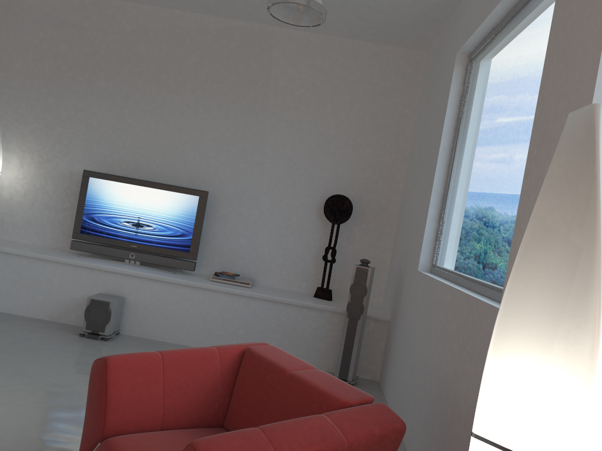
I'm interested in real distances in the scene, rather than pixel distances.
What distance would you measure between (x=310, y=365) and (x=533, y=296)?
65.8 inches

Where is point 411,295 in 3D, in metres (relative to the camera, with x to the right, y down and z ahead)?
(0.92, 0.59, 4.34)

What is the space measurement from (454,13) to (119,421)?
4209 millimetres

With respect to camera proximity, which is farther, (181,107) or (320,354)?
(181,107)

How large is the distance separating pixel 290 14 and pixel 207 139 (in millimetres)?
2605

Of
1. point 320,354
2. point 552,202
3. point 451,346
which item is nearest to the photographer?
point 552,202

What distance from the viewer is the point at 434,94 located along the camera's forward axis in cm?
488

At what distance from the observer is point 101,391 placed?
2.29 m

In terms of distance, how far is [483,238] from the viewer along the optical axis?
3.18 m

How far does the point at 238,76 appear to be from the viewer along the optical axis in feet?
19.0

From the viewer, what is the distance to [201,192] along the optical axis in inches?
219

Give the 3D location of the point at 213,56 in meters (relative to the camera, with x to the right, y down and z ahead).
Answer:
(-0.98, -1.88, 5.79)

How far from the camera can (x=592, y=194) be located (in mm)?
1026

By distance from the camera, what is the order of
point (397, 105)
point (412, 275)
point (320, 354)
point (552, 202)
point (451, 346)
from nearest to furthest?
point (552, 202) → point (451, 346) → point (412, 275) → point (320, 354) → point (397, 105)

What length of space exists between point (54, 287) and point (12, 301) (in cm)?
46

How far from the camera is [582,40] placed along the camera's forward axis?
1.58m

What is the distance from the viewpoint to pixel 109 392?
2281 millimetres

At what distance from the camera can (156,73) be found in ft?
19.1

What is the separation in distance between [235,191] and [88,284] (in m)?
1.80

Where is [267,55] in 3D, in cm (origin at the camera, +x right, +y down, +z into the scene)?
(-37, -189, 578)

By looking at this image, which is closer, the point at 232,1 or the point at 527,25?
the point at 527,25

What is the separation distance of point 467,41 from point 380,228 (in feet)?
7.66

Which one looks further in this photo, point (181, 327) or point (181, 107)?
point (181, 107)
